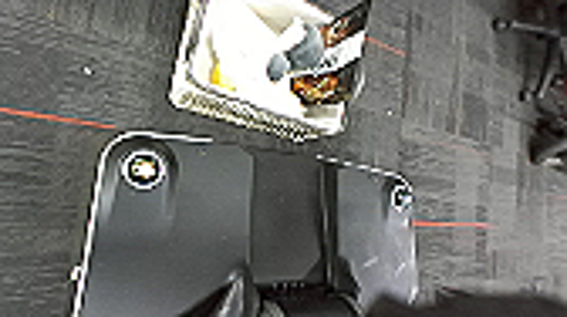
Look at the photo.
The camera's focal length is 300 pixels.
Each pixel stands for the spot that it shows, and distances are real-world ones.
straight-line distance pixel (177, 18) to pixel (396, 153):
82.8 cm
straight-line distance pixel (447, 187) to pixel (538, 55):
113.5 cm
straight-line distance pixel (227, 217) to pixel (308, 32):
41.5 cm
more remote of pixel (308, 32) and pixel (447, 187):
Pixel (447, 187)
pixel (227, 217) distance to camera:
49.1 cm
